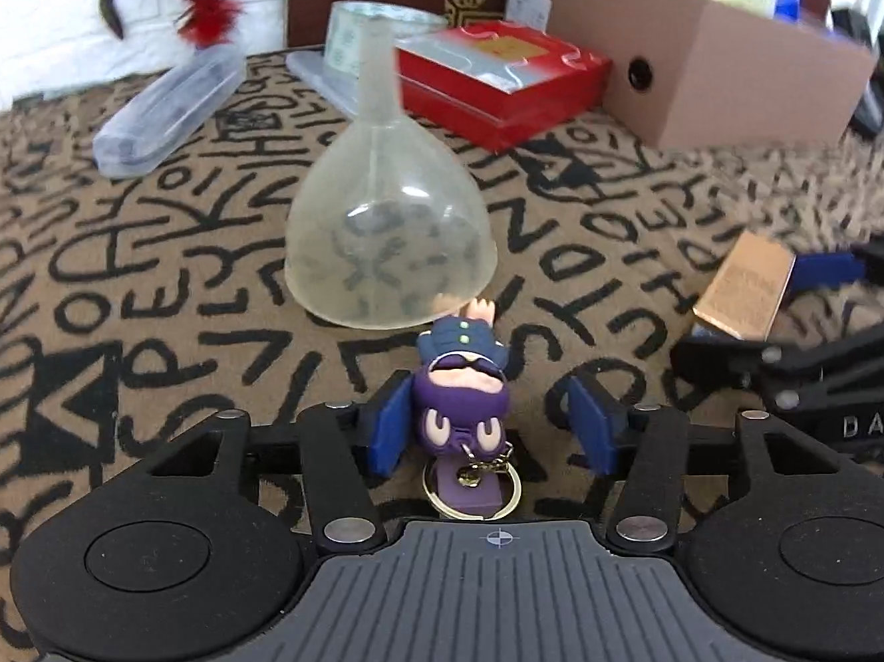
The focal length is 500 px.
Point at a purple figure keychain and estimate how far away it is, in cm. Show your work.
Pixel: (459, 386)
Endpoints: (418, 415), (508, 407)
Span in pixels = √((508 − 418)² + (415 − 407)²) = 90 px
True span ≈ 2.4 cm
Distance from the camera = focal length × true span / span in pixels = 500 × 2.4 / 90 = 13.3 cm
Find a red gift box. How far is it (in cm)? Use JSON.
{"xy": [495, 83], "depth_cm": 26.2}
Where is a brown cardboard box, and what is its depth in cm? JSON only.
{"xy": [736, 77], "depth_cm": 30.5}
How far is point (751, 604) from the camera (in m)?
0.043
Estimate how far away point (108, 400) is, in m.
0.129
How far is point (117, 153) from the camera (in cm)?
20.6
